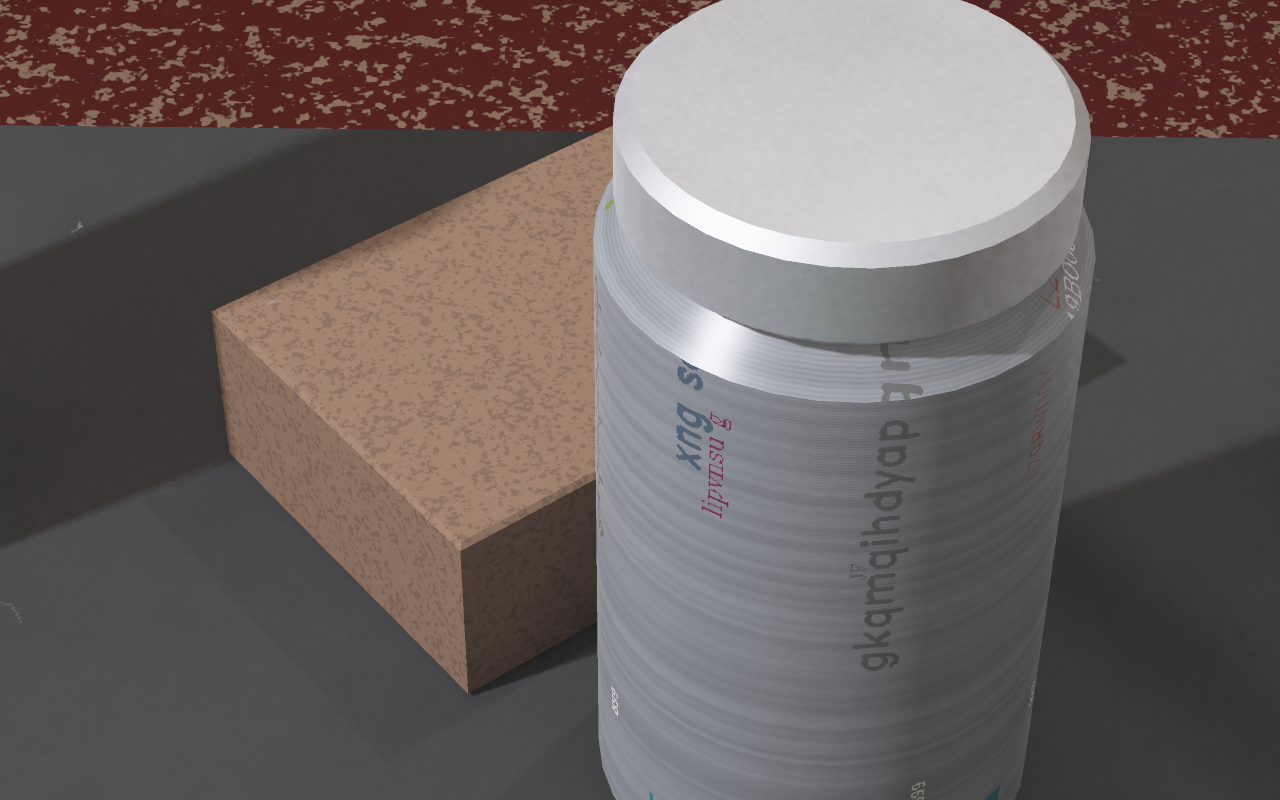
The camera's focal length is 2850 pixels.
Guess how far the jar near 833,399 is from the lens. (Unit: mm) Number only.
329
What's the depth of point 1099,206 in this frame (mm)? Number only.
516
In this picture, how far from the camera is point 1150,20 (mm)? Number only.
2071
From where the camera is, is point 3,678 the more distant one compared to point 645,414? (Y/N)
Y.
